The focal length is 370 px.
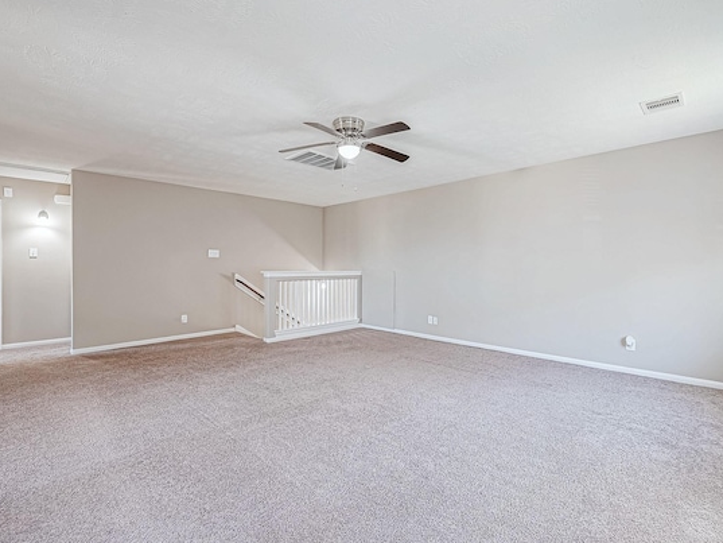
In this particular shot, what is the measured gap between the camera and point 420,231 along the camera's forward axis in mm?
6245

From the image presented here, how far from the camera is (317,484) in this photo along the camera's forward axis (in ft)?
6.77

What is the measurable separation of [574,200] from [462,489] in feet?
12.7

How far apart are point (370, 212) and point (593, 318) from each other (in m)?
4.09

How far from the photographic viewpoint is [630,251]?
414 cm

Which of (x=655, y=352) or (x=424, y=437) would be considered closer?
(x=424, y=437)

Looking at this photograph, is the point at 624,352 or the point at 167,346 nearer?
the point at 624,352

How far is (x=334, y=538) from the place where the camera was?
1.66 meters

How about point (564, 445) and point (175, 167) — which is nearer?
point (564, 445)

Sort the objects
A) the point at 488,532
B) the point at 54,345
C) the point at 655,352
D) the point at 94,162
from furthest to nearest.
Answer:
the point at 54,345, the point at 94,162, the point at 655,352, the point at 488,532

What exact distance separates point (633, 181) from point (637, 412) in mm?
2535

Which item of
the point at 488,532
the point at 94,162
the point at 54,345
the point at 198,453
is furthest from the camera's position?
the point at 54,345

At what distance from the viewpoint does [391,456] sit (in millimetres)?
2367

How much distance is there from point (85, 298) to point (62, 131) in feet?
8.06

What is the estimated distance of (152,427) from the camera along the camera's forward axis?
277 cm

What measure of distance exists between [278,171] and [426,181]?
224 centimetres

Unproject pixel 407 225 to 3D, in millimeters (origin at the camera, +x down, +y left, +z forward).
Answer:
(-807, -804, 6455)

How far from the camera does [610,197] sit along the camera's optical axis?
168 inches

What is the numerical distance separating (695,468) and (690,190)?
2.88 meters

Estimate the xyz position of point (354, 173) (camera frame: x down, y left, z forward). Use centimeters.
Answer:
(-141, 10, 525)

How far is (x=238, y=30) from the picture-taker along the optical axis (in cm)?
208

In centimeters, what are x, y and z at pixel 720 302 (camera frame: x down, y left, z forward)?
(30, -353, 361)

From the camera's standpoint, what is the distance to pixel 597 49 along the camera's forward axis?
2255 mm
